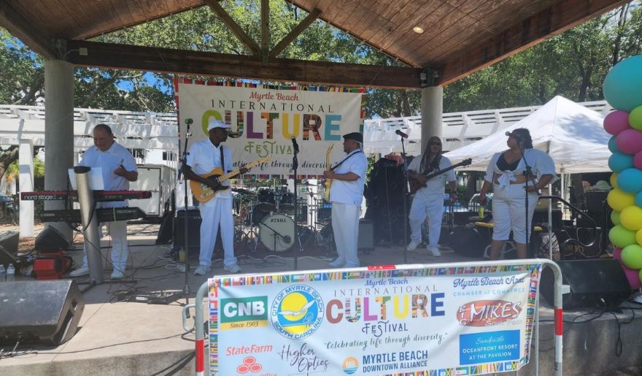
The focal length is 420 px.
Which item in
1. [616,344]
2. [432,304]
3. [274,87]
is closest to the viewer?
[432,304]

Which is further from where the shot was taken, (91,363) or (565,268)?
(565,268)

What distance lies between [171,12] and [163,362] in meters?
5.88

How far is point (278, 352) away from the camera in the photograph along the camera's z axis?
7.71ft

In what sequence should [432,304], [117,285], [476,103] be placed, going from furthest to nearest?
[476,103] > [117,285] > [432,304]

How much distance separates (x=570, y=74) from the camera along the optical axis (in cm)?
1998

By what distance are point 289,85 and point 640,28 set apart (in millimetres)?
18708

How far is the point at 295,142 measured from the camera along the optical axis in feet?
16.5

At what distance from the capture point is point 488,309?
2662mm

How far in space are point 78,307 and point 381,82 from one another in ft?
19.6

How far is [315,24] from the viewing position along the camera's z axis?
58.4 feet

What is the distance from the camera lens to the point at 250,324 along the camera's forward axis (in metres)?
2.31

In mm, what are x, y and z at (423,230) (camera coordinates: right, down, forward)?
(1921, 793, 7816)

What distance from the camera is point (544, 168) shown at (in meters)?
5.01

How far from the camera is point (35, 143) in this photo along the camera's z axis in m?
13.6

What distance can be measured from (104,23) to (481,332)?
6774 mm

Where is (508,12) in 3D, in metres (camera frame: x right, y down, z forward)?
(2.51, -2.35, 5.59)

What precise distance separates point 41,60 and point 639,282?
19936mm

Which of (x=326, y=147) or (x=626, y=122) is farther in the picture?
(x=326, y=147)

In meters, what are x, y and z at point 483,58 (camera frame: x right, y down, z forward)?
(2.56, -2.05, 6.59)

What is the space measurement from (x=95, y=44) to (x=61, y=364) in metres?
5.35

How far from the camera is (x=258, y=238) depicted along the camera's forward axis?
748 centimetres
